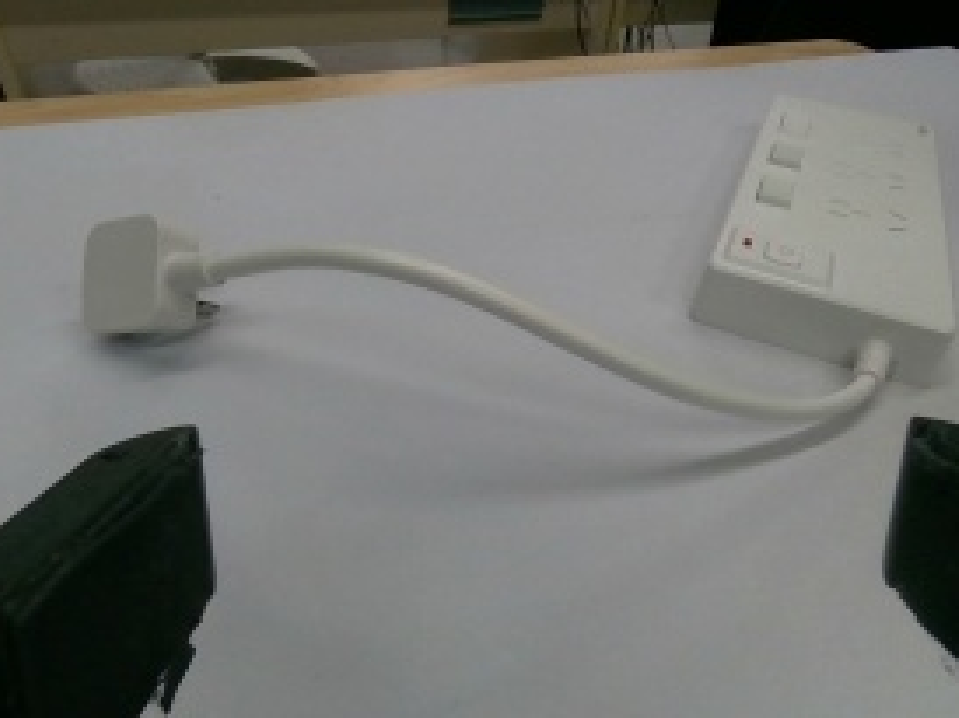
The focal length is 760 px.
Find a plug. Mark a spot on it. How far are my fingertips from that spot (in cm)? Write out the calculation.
Where the fingertips would meet: at (534, 460), depth ≈ 11.4 cm
Plug: at (141, 260), depth ≈ 23.5 cm
Ahead = object depth − fingertip depth = 23.5 − 11.4 = 12.1 cm
Right of the fingertips ≈ -11.2 cm
Down from the fingertips ≈ -5.4 cm
Straight-line distance = √(ahead² + right² + down²) = √(12.1² + (-11.2)² + (-5.4)²) = 17.3 cm
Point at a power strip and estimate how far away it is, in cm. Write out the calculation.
Location: (827, 278)
Edges: (737, 202), (945, 262)
Size in pixels = √((945 − 737)² + (262 − 202)²) = 216 px
Real size ≈ 8.1 cm
Depth = focal length × real size / size in pixels = 760 × 8.1 / 216 = 28.5 cm
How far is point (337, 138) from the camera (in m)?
0.390
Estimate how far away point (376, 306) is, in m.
0.280
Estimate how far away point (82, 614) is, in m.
0.065
